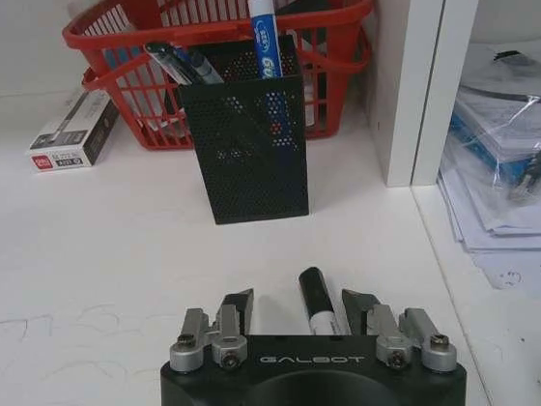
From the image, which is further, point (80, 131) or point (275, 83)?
point (80, 131)

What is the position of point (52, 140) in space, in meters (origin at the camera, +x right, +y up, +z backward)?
(-0.210, 0.060, -0.370)

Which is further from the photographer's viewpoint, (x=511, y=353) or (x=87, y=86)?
(x=87, y=86)

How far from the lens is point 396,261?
0.246 m

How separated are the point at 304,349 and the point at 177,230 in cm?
18.5

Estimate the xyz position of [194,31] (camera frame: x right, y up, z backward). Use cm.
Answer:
(-5.3, 12.1, -27.1)

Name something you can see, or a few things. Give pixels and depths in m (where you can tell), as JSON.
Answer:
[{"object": "black pen", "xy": [315, 300], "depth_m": 0.214}, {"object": "mesh pen holder", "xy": [245, 135]}]

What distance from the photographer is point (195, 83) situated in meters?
0.217

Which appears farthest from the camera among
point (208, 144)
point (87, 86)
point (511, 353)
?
point (87, 86)

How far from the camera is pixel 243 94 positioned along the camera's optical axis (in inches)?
8.66

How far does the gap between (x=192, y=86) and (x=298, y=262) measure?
0.129 m

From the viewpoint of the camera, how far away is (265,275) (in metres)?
0.250

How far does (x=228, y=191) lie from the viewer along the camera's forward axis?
0.269 metres

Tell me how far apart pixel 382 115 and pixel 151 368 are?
24.6cm

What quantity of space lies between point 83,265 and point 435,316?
238 millimetres

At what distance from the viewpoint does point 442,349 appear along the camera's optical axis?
0.117 meters

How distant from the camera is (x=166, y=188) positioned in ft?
1.085

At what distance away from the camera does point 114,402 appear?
0.197 m
